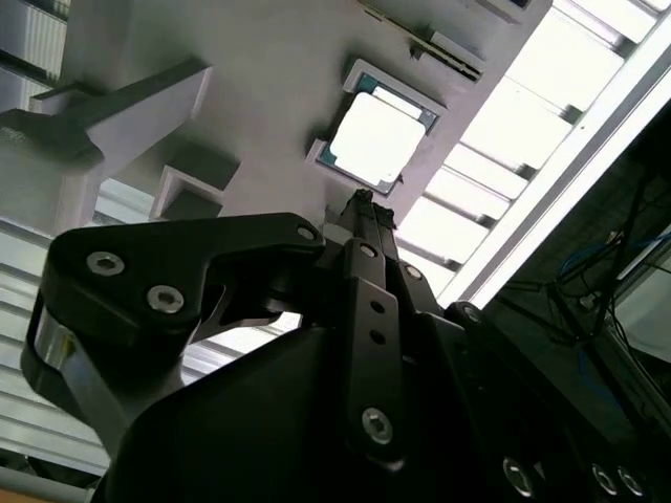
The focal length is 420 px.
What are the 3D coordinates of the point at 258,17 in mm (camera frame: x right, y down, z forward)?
(-39, -120, 213)

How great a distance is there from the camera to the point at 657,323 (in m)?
1.199

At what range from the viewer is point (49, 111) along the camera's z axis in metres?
0.211

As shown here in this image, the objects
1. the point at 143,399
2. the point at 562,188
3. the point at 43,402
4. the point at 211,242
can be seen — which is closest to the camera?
the point at 143,399

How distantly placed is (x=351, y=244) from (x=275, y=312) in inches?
1.14

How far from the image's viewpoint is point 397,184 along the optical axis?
0.807 feet

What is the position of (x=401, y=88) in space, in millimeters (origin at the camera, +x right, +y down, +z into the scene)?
(35, -84, 217)

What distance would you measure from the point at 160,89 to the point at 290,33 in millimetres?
80

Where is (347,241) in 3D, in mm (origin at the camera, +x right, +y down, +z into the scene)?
(4, -2, 122)

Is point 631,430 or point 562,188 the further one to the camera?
point 631,430

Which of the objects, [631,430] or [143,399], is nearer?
[143,399]

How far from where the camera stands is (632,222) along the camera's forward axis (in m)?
1.102

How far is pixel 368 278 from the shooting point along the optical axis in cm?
10.7

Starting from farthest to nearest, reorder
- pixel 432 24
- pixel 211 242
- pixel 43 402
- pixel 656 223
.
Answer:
1. pixel 656 223
2. pixel 43 402
3. pixel 432 24
4. pixel 211 242

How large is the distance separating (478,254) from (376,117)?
0.127 metres

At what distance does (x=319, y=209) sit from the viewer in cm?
27.0

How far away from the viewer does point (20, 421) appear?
410 millimetres

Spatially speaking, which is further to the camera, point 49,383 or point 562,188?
point 562,188

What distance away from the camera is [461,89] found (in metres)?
0.226

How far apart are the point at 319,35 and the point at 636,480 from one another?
0.716ft

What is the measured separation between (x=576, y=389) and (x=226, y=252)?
1.783 meters

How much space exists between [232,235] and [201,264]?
0.016 m

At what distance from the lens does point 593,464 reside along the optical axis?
78mm
